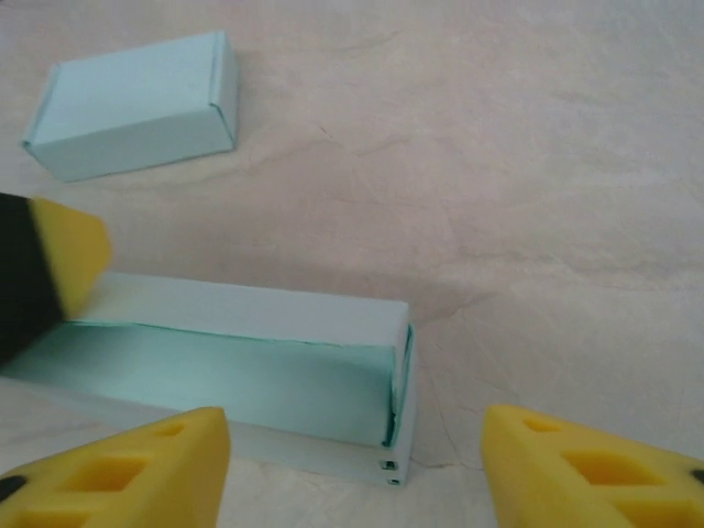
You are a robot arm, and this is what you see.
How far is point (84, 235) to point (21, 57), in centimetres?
Straight line: 48.8 cm.
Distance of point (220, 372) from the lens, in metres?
It's 0.136 m away.
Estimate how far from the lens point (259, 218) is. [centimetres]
Somewhere near 30.6 cm.
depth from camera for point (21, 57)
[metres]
Looks like 0.473 m.
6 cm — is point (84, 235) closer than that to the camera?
No.
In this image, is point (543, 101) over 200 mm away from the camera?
Yes.
